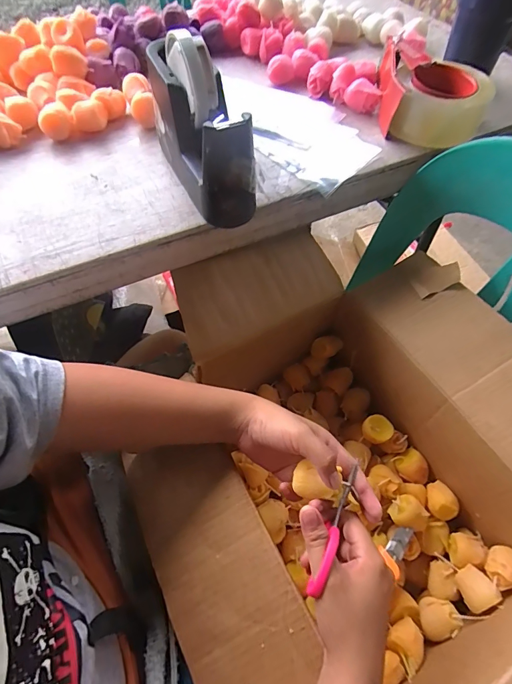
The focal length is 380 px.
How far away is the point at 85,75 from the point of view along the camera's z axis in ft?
1.708

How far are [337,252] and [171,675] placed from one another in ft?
3.391

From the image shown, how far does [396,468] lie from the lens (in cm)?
50.8

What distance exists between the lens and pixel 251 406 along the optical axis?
14.09 inches

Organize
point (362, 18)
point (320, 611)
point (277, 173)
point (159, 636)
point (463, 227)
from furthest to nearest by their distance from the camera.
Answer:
point (463, 227) → point (362, 18) → point (277, 173) → point (159, 636) → point (320, 611)

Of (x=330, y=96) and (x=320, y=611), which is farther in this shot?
(x=330, y=96)

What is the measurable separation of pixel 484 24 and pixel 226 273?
47.7 centimetres

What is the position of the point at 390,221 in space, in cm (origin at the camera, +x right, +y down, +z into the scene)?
(18.5, -16.6, 52.2)

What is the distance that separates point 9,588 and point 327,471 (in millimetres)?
233

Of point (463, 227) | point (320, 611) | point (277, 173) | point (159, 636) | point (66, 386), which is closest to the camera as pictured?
point (320, 611)

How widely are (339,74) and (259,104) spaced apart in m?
0.123

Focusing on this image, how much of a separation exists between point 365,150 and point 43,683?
0.560 metres

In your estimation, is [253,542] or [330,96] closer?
[253,542]

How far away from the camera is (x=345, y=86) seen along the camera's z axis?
20.42 inches

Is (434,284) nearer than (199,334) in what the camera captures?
No

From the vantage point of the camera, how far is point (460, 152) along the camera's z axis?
0.444 metres

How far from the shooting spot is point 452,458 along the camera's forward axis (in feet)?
1.522

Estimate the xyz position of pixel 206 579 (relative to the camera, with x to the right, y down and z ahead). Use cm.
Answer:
(-4.6, 21.8, 34.8)

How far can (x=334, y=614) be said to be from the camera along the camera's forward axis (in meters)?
0.275

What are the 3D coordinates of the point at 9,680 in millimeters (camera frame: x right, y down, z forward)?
(-141, 193, 216)

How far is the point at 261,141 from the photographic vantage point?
1.561 ft

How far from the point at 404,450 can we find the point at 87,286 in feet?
1.470

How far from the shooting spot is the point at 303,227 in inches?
18.36
